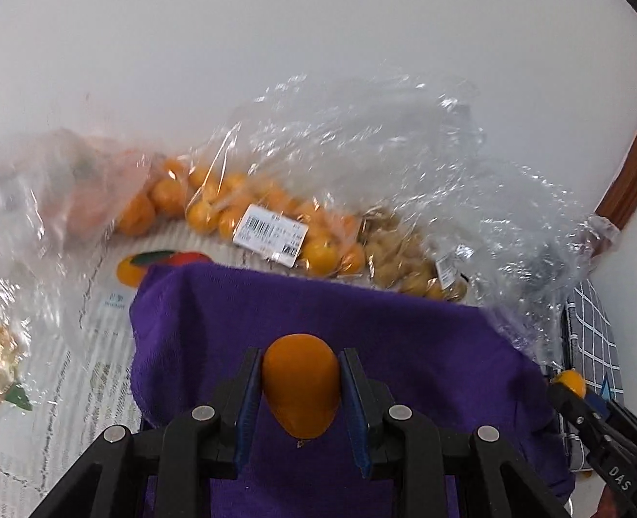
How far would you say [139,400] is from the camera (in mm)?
115

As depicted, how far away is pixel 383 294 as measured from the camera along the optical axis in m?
0.225

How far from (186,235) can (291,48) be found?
8.36 inches

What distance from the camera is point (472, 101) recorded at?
0.293m

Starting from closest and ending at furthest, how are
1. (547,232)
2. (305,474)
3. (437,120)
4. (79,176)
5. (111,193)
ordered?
(305,474) → (79,176) → (111,193) → (547,232) → (437,120)

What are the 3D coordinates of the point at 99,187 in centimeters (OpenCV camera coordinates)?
(-17.1, -6.0, 18.4)

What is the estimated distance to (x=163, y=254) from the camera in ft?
0.743

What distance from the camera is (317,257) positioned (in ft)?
0.821

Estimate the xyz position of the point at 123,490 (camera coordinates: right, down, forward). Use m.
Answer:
(-0.045, 0.053, 0.042)

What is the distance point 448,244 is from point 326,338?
0.151m

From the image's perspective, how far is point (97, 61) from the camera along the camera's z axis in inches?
7.88

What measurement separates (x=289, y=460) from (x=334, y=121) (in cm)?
27.2

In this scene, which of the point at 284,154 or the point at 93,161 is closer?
the point at 93,161

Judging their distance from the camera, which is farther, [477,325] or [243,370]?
[477,325]

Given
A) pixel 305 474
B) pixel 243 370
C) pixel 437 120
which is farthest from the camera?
pixel 437 120

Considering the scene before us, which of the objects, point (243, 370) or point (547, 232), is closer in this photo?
point (243, 370)

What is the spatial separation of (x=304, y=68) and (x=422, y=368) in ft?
0.992

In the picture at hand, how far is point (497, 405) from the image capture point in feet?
0.708

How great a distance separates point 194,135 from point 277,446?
0.306 metres

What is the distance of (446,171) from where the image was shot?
27.5 cm

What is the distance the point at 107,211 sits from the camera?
0.188 m

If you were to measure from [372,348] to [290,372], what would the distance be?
0.440 ft

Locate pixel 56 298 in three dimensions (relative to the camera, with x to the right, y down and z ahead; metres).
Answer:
(-0.186, 0.024, 0.151)
